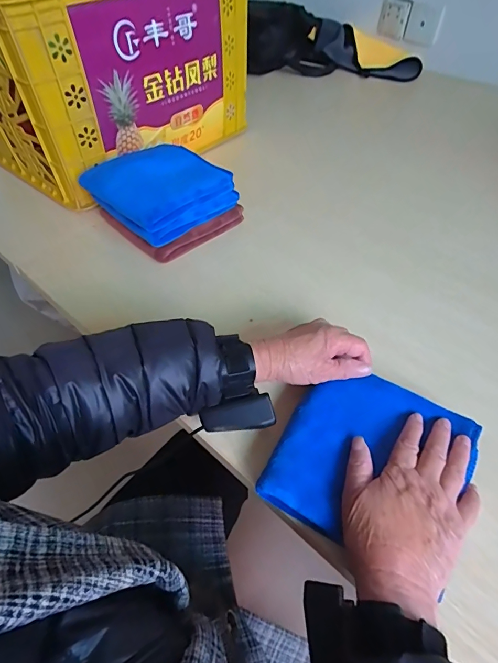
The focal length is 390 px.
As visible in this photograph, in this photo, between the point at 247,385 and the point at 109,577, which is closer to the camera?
the point at 109,577

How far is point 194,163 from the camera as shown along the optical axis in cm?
61.5

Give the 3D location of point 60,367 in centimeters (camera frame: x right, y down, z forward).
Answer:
(-14.9, 2.9, 31.1)

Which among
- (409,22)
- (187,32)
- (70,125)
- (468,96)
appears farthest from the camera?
(409,22)

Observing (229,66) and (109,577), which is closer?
(109,577)

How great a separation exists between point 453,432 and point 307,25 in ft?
5.101

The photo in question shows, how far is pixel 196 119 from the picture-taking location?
81.7 cm

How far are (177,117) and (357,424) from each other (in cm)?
69.1

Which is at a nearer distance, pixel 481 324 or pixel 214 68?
pixel 481 324

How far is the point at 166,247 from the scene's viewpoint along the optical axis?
1.937ft

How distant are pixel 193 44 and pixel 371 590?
0.869 meters

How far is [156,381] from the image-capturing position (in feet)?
1.090

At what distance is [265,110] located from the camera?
129.5 cm

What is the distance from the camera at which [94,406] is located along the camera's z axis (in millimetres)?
314

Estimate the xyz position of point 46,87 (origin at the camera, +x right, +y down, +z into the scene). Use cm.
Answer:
(-30.2, -36.5, 58.8)

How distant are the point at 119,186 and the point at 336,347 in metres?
0.434

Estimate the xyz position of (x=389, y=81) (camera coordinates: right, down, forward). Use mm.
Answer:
(448, -800, 1258)

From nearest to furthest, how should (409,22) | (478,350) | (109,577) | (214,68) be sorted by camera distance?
(109,577) → (478,350) → (214,68) → (409,22)

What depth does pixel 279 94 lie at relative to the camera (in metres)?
1.275

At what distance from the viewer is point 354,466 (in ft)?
1.136

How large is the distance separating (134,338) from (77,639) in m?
0.223

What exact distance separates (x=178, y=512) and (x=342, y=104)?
4.317 feet

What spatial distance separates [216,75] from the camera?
0.799m
